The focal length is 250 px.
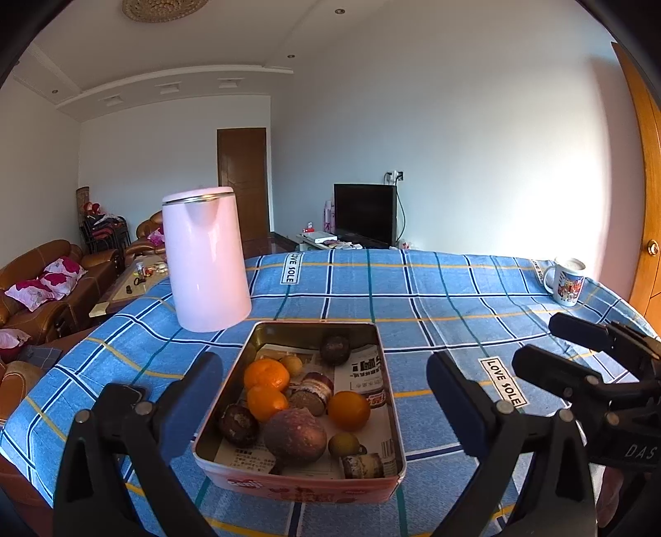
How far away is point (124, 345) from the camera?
0.28 metres

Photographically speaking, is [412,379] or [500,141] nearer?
[412,379]

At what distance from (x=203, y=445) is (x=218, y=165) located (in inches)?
175.03

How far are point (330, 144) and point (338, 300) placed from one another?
97.92 inches

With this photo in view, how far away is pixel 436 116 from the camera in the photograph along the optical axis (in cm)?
127.3

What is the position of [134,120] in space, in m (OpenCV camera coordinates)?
(-3.063, -2.631, 2.574)

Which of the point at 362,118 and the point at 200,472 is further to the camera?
the point at 362,118

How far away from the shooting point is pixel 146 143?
2.85 metres

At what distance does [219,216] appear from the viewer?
33.2cm

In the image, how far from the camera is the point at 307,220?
10.780 ft

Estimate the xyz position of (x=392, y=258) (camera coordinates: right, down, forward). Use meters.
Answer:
(0.147, -0.051, 0.522)

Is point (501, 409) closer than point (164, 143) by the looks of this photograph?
Yes

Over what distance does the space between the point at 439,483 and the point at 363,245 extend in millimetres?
1936

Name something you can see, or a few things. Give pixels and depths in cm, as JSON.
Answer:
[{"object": "blue plaid cloth", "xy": [433, 297], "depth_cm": 45.4}, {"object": "large brown-purple round fruit", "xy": [294, 431], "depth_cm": 15.9}, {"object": "dark round fruit", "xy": [239, 425], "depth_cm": 18.2}]

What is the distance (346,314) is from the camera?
414 millimetres

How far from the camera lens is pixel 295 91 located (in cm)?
280.6

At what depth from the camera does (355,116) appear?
1.97 m

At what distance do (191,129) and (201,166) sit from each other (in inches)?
27.60
